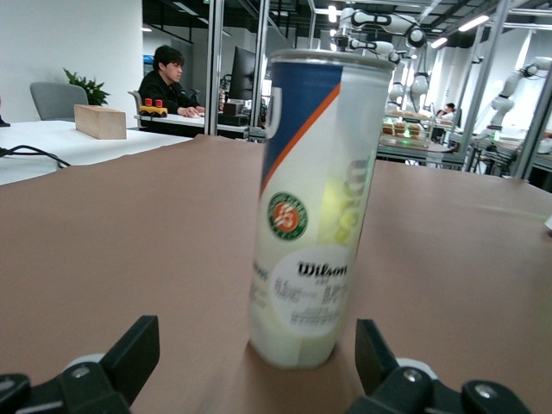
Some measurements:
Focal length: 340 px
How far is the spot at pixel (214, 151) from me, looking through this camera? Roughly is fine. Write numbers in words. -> One hundred seven centimetres
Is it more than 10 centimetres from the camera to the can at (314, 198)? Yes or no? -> Yes
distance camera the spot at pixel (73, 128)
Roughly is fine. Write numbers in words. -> One hundred thirty-one centimetres
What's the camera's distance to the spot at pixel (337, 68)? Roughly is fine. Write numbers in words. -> Seventeen centimetres
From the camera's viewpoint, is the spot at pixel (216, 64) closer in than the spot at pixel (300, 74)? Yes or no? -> No
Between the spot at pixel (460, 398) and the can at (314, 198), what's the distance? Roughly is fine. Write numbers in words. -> Twelve centimetres
